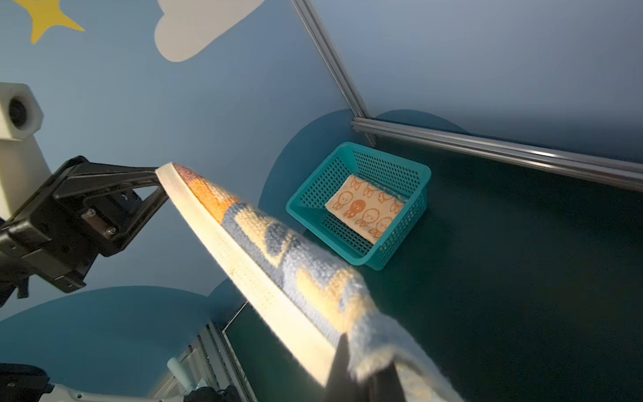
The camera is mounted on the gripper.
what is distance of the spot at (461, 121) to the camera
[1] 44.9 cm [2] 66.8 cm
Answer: [2]
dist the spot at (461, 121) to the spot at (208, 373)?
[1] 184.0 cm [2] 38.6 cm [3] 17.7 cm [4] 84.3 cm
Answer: [4]
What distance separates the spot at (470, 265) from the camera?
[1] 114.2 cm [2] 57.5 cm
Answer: [2]
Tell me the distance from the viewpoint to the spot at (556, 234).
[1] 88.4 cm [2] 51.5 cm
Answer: [2]
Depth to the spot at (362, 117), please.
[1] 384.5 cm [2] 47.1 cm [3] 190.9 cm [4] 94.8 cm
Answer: [4]
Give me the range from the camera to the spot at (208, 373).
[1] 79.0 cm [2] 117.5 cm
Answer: [1]
